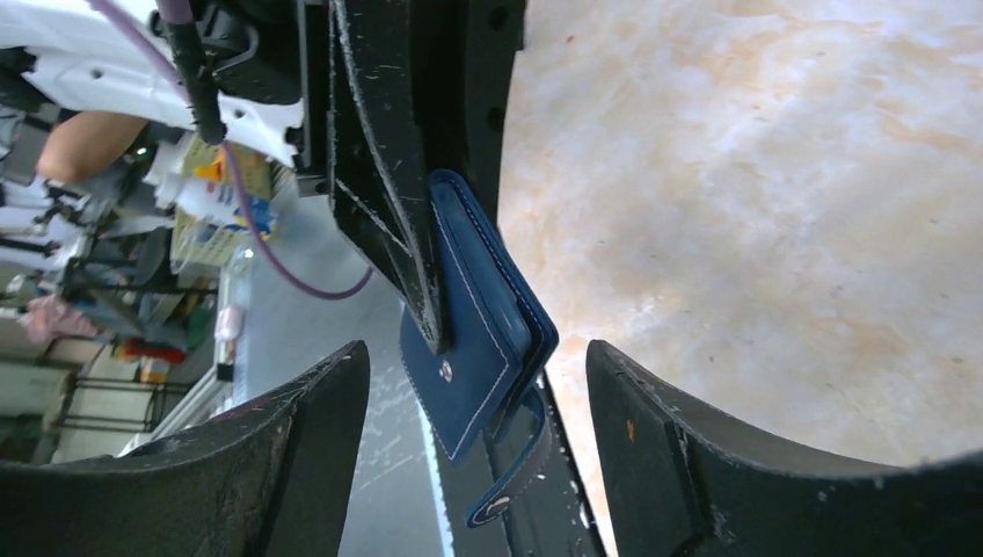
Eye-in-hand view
measured fingertip distance to the dark blue card holder at pixel <472, 382>:
1.0 in
